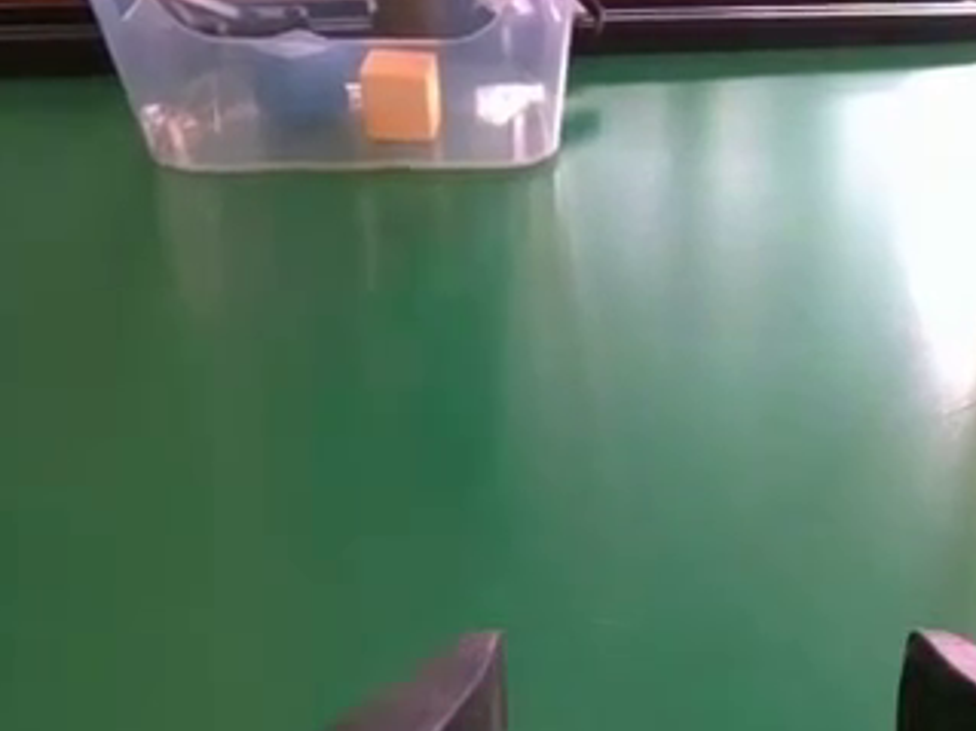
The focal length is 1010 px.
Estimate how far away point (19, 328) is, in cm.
34.3
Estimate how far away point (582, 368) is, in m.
0.343
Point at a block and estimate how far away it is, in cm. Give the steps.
Position in the image: (399, 71)
Opposite edges: (400, 50), (400, 142)
Size in pixels = 142 − 50 = 92 px
Real size ≈ 3.7 cm
Depth = focal length × real size ÷ size in pixels = 1010 × 3.7 ÷ 92 = 40.6 cm
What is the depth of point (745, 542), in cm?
28.3
